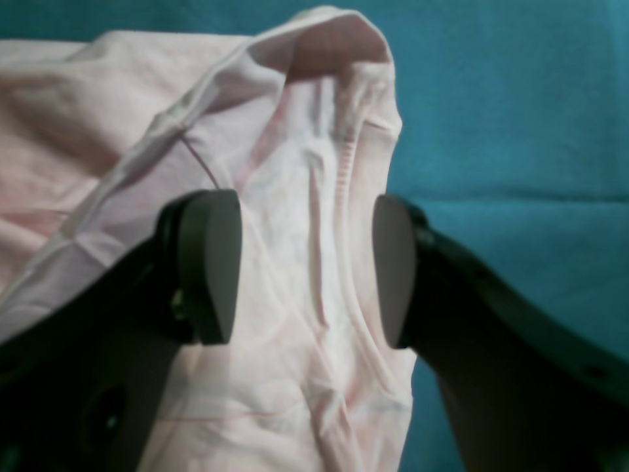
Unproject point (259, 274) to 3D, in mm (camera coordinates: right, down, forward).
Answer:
(-28, 20, 182)

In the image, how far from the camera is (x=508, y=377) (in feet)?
0.202

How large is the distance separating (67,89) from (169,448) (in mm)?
172

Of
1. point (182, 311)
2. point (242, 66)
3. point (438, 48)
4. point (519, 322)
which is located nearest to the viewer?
point (519, 322)

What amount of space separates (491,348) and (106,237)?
0.467ft

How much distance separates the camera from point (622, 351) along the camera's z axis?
22.3 cm

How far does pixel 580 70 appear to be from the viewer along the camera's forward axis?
0.754 ft

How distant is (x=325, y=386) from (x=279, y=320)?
1.56 inches

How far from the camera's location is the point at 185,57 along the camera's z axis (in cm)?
17.2

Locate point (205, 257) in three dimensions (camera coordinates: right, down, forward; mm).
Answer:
(-25, 5, 81)

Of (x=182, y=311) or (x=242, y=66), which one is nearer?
(x=182, y=311)

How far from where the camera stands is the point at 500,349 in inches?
2.48

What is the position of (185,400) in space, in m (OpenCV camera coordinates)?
(-0.062, 0.080, 0.171)

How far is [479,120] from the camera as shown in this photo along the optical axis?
0.215 metres

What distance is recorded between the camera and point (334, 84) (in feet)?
0.642

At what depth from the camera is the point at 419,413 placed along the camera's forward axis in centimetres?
19.7

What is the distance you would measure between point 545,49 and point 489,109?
0.058 meters

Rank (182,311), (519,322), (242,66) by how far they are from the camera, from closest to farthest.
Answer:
(519,322) < (182,311) < (242,66)

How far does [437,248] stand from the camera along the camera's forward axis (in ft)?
0.272

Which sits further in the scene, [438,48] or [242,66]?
[438,48]

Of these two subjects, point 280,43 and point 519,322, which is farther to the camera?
point 280,43

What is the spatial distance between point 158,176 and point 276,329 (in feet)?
0.300

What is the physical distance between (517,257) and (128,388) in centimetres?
21.2
